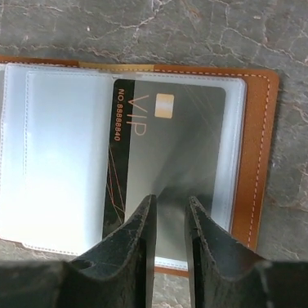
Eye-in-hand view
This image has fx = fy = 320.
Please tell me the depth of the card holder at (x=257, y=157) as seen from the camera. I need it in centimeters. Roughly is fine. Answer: roughly 14 centimeters
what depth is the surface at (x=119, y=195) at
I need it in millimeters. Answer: roughly 161 millimeters
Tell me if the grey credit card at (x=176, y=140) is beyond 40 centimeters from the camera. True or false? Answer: false
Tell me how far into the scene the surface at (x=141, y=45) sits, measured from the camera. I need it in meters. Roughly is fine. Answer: roughly 0.17 meters
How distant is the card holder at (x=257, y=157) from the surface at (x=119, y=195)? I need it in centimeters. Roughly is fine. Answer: roughly 7 centimeters
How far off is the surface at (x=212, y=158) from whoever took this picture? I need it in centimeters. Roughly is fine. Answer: roughly 15 centimeters
